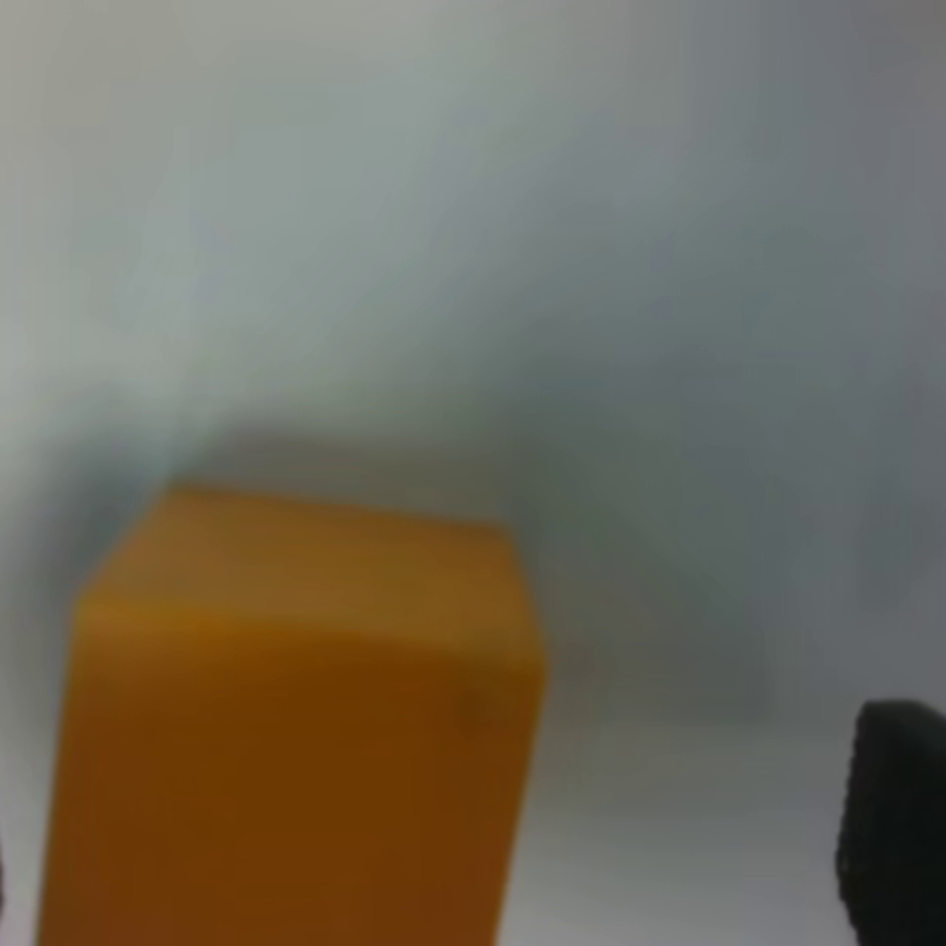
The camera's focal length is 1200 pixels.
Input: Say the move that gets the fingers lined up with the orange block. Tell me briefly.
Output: Translate 0.007 m left and 0.027 m up.
